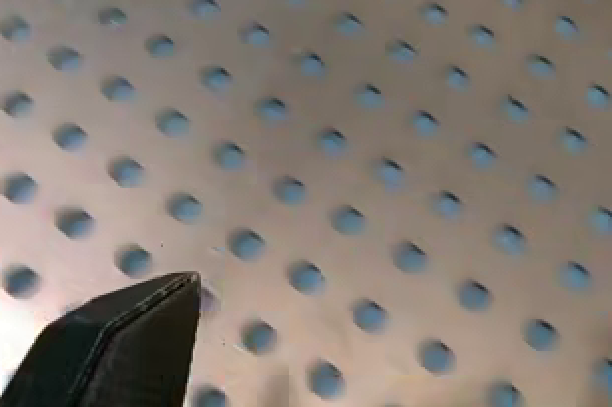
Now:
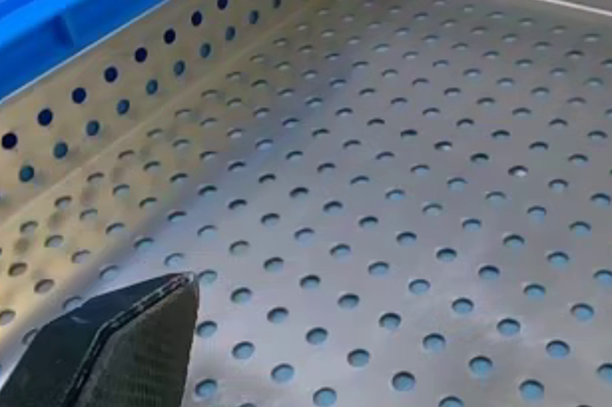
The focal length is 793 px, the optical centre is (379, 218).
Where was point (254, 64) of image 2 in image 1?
out of view
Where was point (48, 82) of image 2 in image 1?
out of view
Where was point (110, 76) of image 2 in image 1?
out of view
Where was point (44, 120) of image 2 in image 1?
out of view
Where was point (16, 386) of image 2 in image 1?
on the gripper
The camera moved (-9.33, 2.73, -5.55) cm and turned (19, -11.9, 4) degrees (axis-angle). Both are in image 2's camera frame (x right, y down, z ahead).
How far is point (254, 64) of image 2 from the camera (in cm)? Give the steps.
In image 1: out of view, so can't triangulate
Depth by eye ~ 33.2 cm
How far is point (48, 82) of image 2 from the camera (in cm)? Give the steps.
In image 1: out of view, so can't triangulate
Depth by eye ~ 26.6 cm
